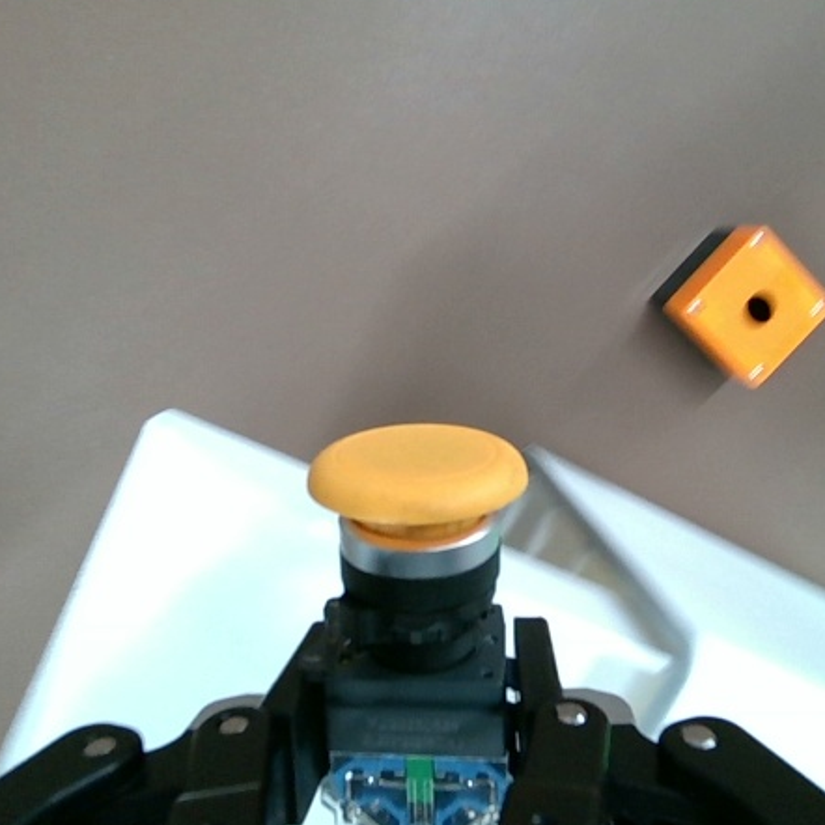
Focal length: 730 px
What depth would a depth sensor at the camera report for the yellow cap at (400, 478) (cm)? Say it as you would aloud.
Thirteen centimetres.
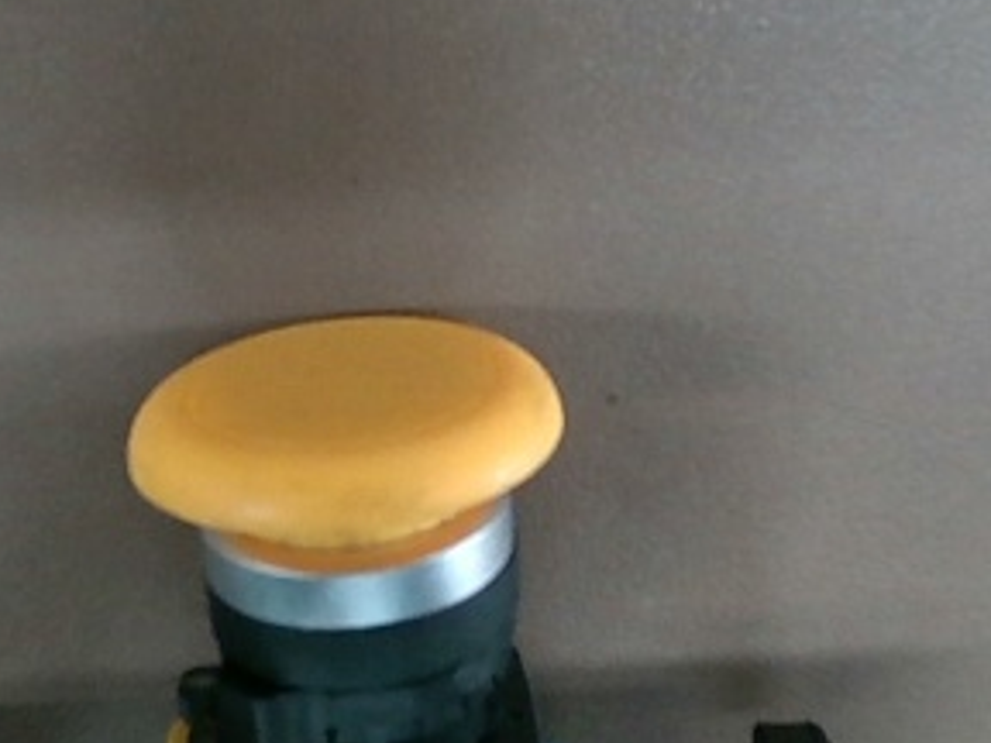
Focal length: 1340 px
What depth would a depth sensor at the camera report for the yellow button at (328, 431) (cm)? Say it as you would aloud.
Twelve centimetres.
